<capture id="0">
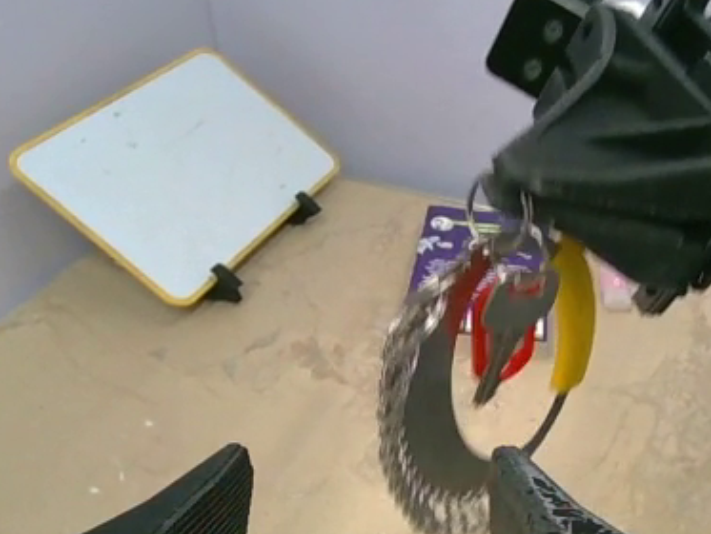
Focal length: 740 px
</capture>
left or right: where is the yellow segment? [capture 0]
Right
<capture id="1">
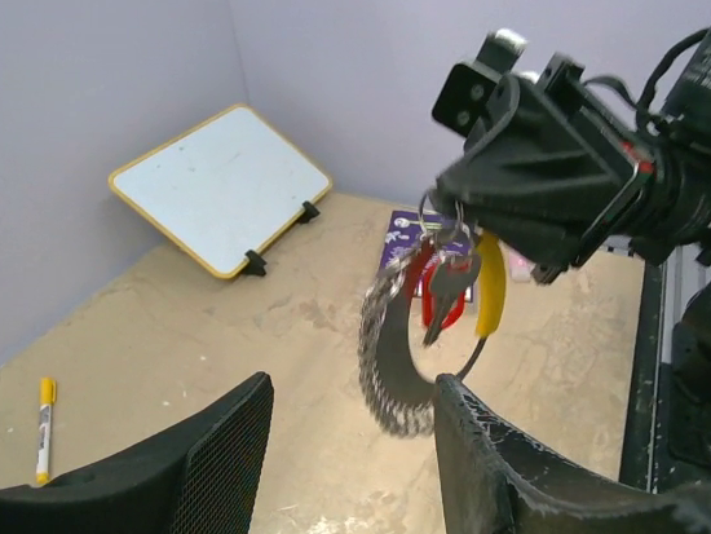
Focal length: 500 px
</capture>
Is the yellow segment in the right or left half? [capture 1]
Right
